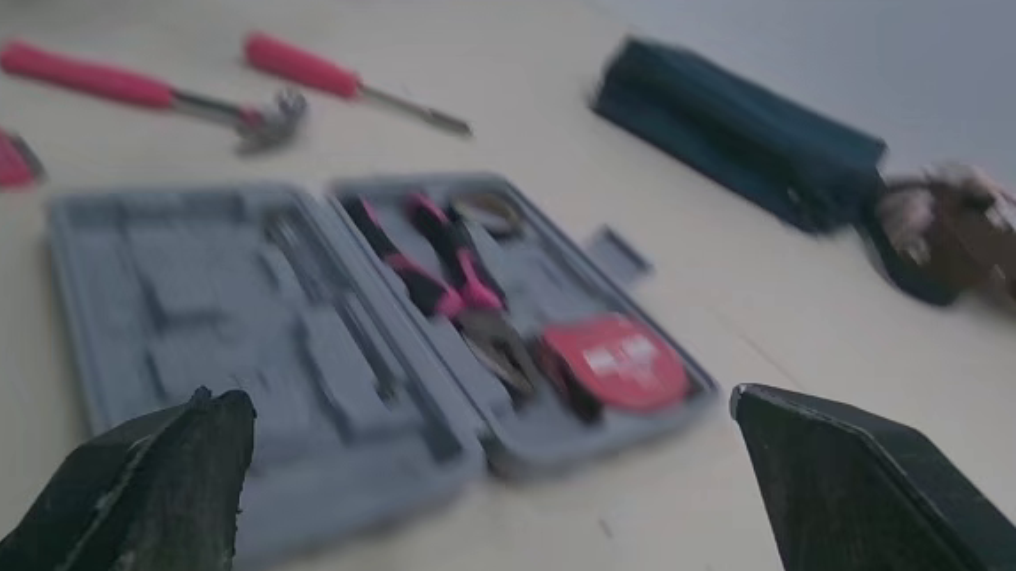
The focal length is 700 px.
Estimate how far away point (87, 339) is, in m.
0.247
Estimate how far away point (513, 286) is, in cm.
34.6
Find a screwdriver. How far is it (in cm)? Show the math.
Pixel: (273, 55)
Endpoints: (245, 45), (468, 126)
Span in pixels = √((468 − 245)² + (126 − 45)²) = 237 px
True span ≈ 16.8 cm
Distance = focal length × true span / span in pixels = 700 × 16.8 / 237 = 49.6 cm
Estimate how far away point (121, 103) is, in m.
0.415
